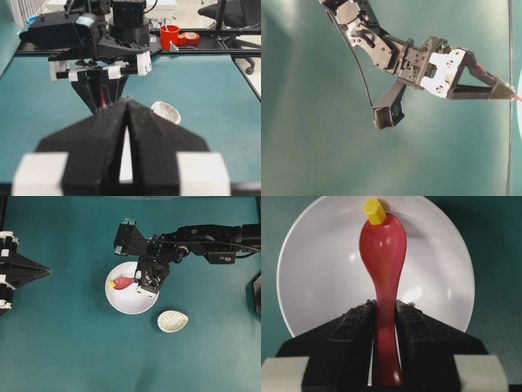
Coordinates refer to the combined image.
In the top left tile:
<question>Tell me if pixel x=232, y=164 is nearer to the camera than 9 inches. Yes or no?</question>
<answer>no</answer>
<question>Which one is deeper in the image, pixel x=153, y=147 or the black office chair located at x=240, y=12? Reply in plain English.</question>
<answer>I think the black office chair located at x=240, y=12.</answer>
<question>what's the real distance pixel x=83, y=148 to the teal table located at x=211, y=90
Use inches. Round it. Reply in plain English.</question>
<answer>They're about 25 inches apart.</answer>
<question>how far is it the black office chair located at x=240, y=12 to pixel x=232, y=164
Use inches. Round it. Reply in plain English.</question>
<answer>Straight line: 61 inches.</answer>
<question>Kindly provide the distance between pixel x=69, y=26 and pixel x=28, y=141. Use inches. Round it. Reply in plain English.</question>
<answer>The distance is about 13 inches.</answer>
